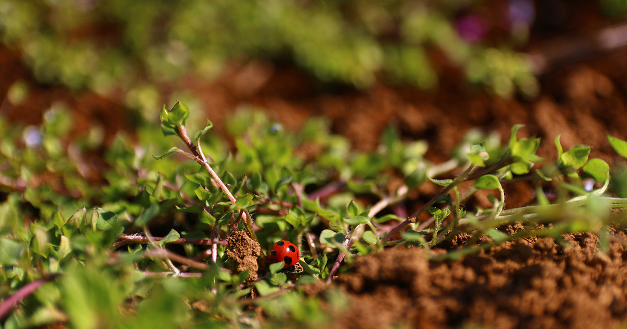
Operator: What's the minimum gripper opening that fits around the clump of soil at (244, 253) (centimetres)? Answer in JSON.
Robot: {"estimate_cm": 0.7}
Operator: Actual length of the plant stem at (156, 238), please. Give it in centimetres. Answer in JSON.
Robot: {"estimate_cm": 2.6}
Operator: Need the clump of soil at (244, 253)'s length. Give it in centimetres. Answer in JSON.
Robot: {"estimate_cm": 1.2}
